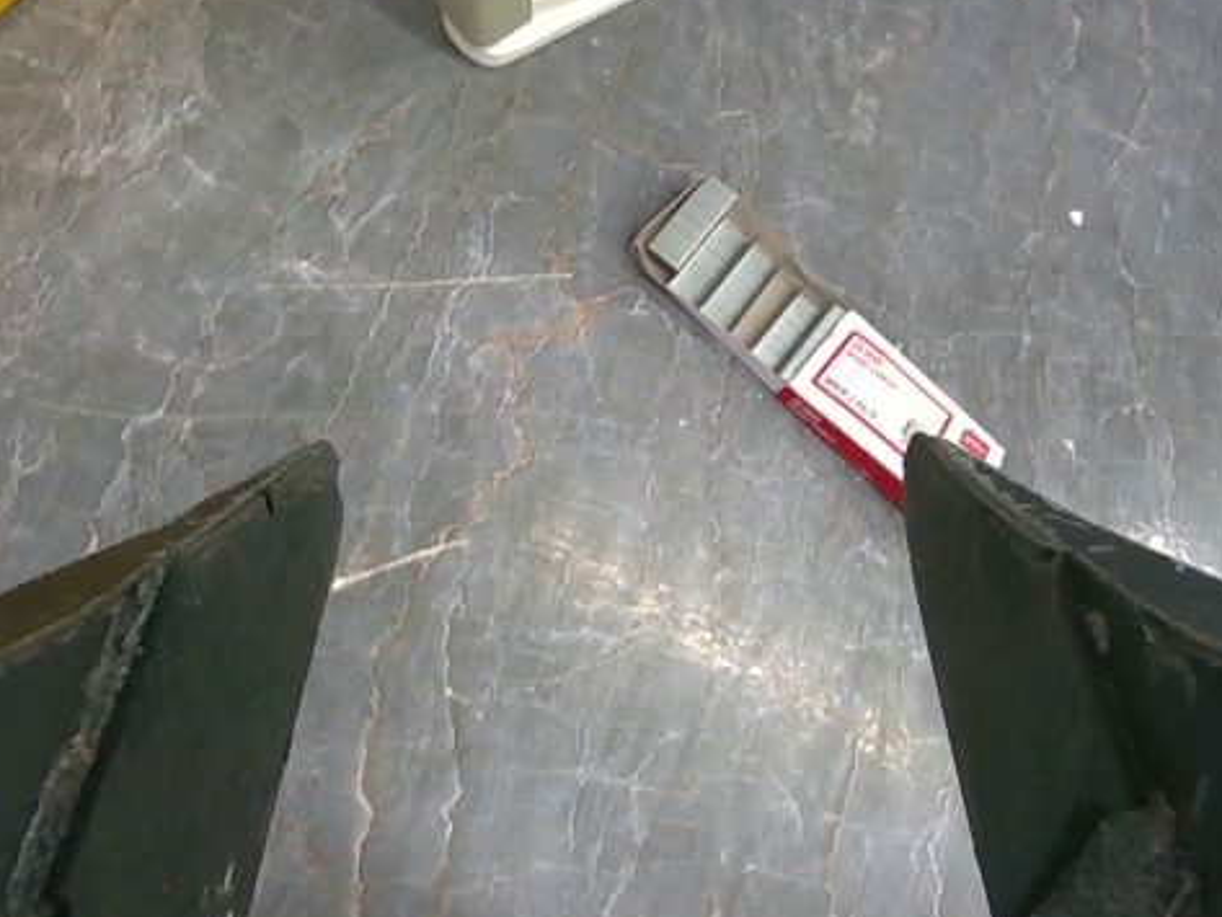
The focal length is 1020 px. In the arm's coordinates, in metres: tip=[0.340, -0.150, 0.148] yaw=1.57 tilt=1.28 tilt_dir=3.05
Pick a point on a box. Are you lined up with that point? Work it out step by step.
Box: at (706, 246)
Where the gripper would land if lowered straight down: (475, 607)
Offset right in the picture ≈ 0.068 m
Offset up in the picture ≈ 0.117 m
Picture right, in the arm's axes = (cos(yaw), sin(yaw)) = (cos(1.57), sin(1.57)) = (0.001, 1.000)
Picture up, in the arm's axes = (-sin(yaw), cos(yaw)) = (-1.000, 0.001)
Move = offset right × picture right + offset up × picture up = 0.068 × (0.001, 1.000) + 0.117 × (-1.000, 0.001) = (-0.117, 0.068) m
Target = tip + move = (0.340, -0.150) + (-0.117, 0.068) = (0.223, -0.082) m
Distance to move = √((-0.117)² + 0.068²) = 0.135 m
Lined up (within 0.02 m)? 0.135 ≥ 0.02, so no
